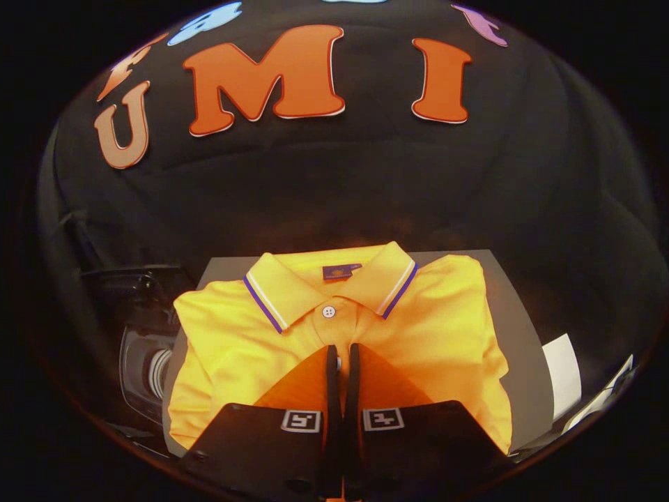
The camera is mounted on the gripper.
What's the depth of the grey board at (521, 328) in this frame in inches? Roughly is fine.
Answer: Approximately 7 inches.
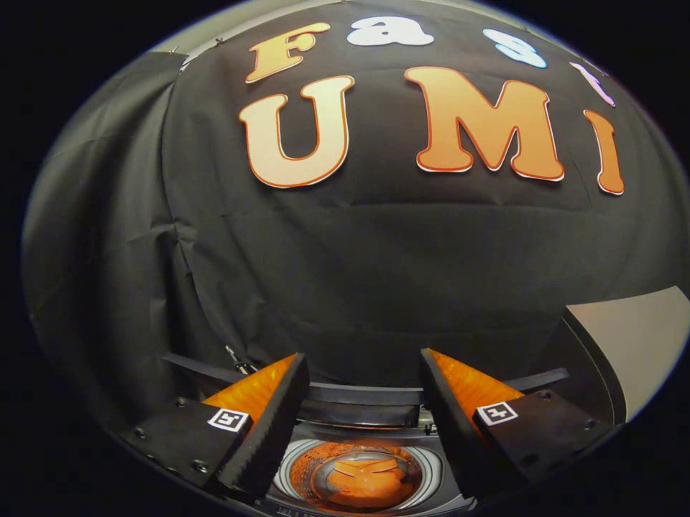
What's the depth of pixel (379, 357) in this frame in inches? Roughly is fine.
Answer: Approximately 28 inches.
